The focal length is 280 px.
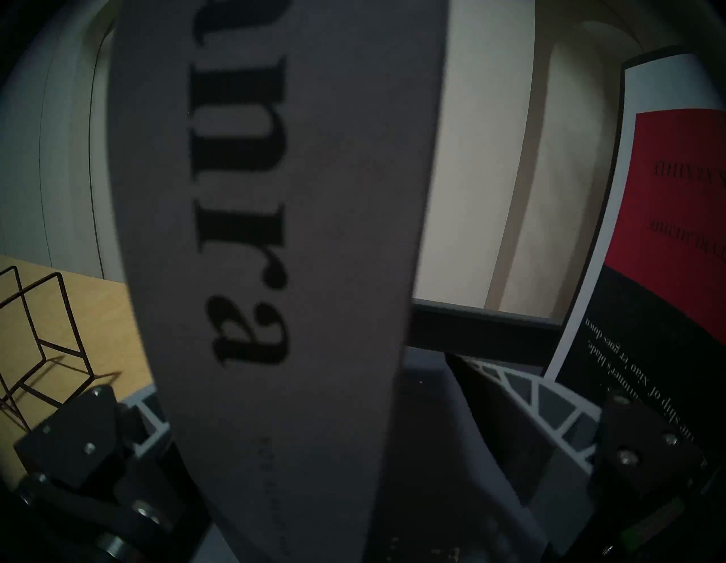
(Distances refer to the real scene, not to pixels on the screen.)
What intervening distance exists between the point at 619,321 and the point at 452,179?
1.130 meters

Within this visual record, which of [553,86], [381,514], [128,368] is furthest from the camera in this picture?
[553,86]

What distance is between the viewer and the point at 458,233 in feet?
3.927

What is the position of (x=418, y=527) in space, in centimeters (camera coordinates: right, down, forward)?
(3.3, 13.6, 13.4)

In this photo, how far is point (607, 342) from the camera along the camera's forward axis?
12.7 centimetres

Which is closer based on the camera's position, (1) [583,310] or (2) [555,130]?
(1) [583,310]

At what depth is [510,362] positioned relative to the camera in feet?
0.899

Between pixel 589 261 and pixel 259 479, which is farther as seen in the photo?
pixel 589 261

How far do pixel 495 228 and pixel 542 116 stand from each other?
0.606 m

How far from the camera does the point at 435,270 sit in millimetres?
1268

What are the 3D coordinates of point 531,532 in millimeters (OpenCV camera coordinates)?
(102, 148, 126)

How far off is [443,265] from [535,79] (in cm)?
98.2

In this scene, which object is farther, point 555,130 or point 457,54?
point 555,130

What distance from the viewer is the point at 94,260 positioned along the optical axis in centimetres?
172.8

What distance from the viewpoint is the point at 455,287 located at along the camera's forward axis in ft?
4.208

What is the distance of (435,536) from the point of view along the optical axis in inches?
5.05

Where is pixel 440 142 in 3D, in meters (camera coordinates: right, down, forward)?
(0.331, -0.571, 1.084)

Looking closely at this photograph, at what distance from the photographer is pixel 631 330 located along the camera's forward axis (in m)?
0.112

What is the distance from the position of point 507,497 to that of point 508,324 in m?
0.153

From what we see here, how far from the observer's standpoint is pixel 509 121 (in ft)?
3.326

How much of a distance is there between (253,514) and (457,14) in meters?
1.460

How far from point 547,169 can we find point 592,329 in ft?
4.707

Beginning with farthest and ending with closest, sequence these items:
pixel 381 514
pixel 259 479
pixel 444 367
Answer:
pixel 444 367 > pixel 381 514 > pixel 259 479
